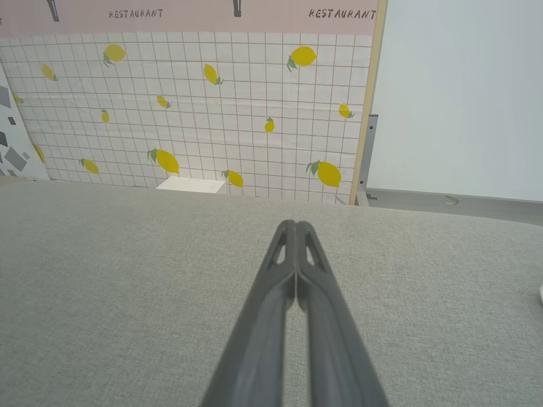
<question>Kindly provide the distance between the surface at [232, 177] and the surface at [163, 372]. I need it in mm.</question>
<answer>837 mm</answer>
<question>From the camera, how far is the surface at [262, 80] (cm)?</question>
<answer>83.6 cm</answer>
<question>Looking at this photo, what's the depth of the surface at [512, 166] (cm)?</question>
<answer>95.3 cm</answer>
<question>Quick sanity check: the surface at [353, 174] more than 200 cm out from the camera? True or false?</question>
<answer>false</answer>
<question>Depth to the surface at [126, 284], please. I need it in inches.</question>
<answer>11.5 in</answer>
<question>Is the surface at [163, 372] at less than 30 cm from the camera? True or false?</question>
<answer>true</answer>
